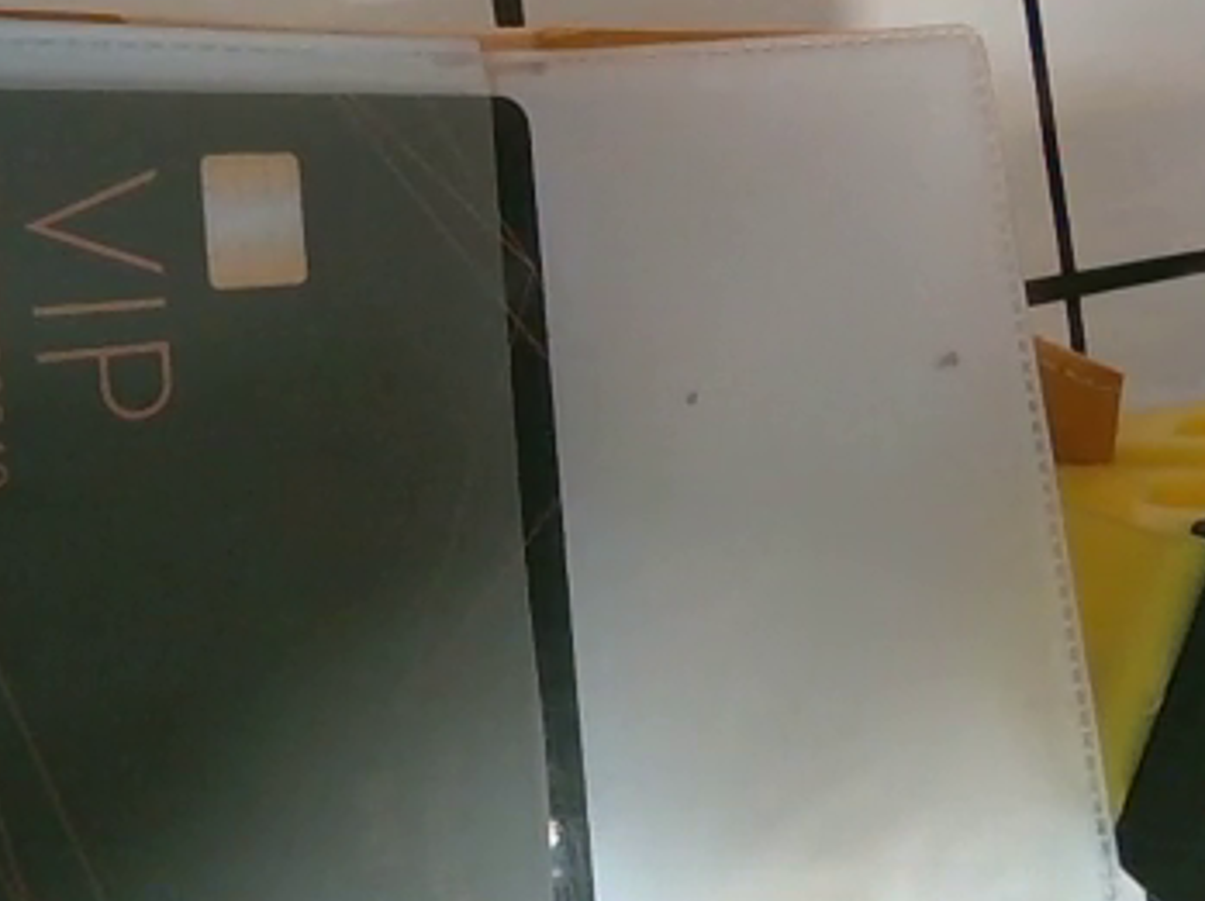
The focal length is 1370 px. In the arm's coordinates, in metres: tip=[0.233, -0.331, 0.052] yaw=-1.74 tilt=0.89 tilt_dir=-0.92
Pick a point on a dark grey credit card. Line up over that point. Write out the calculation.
Dark grey credit card: pixel (208, 567)
Spot straight below the gripper: (398, 708)
Error right in the picture ~ -0.017 m
Error up in the picture ~ 0.011 m
Picture right, in the arm's axes = (cos(yaw), sin(yaw)) = (cos(-1.74), sin(-1.74)) = (-0.168, -0.986)
Picture up, in the arm's axes = (-sin(yaw), cos(yaw)) = (0.986, -0.168)
Move = error right * picture right + error up * picture up = -0.017 * (-0.168, -0.986) + 0.011 * (0.986, -0.168) = (0.014, 0.015) m
New position = tip + move = (0.233, -0.331) + (0.014, 0.015) = (0.247, -0.316) m
Length of the move = sqrt(0.014**2 + 0.015**2) = 0.021 m
Already lined up (within 0.02 m)? 0.021 >= 0.02, so no
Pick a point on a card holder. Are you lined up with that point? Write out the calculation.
Card holder: pixel (778, 464)
Spot straight below the gripper: (398, 708)
Error right in the picture ~ 0.037 m
Error up in the picture ~ 0.020 m
Picture right, in the arm's axes = (cos(yaw), sin(yaw)) = (cos(-1.74), sin(-1.74)) = (-0.168, -0.986)
Picture up, in the arm's axes = (-sin(yaw), cos(yaw)) = (0.986, -0.168)
Move = error right * picture right + error up * picture up = 0.037 * (-0.168, -0.986) + 0.020 * (0.986, -0.168) = (0.014, -0.040) m
New position = tip + move = (0.233, -0.331) + (0.014, -0.040) = (0.247, -0.371) m
Length of the move = sqrt(0.014**2 + (-0.040)**2) = 0.042 m
Lined up (within 0.02 m)? 0.042 >= 0.02, so no
